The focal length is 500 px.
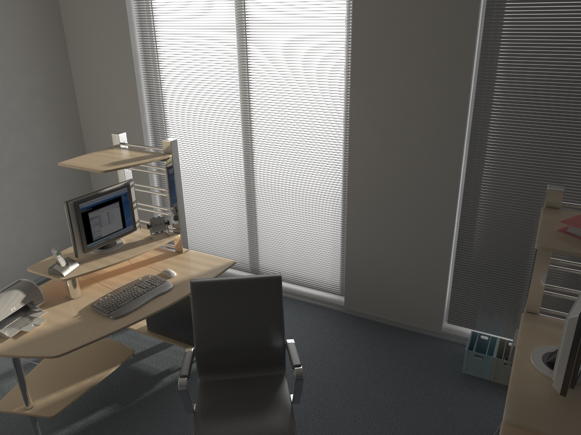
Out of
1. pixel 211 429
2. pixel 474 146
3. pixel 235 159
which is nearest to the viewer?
pixel 211 429

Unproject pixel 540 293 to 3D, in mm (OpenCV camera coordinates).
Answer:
(1264, 382, 2538)

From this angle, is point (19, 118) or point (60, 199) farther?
point (60, 199)

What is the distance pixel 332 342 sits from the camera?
383 centimetres

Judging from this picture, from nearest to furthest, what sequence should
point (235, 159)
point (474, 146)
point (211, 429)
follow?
point (211, 429) < point (474, 146) < point (235, 159)

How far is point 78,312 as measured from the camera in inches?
116

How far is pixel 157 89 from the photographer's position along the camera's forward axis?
4.41 m

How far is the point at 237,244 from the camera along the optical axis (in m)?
4.62

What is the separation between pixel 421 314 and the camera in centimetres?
389

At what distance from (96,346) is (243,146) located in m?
1.90

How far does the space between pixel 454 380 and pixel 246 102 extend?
2585mm

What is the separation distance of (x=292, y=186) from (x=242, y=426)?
215 cm

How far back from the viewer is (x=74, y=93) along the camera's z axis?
15.8 ft

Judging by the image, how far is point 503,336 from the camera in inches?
146

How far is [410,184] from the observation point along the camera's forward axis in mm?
3564

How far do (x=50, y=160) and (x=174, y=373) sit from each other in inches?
96.7

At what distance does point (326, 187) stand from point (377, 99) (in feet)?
2.74

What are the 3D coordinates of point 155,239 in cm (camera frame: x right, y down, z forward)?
(-94, 16, 350)

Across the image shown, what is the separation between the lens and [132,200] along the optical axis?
11.3ft

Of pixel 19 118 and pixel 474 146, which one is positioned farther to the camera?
pixel 19 118

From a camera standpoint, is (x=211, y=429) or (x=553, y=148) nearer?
(x=211, y=429)

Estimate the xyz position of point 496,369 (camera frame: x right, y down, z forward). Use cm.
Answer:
(138, 102, 337)

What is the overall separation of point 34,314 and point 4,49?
245 centimetres
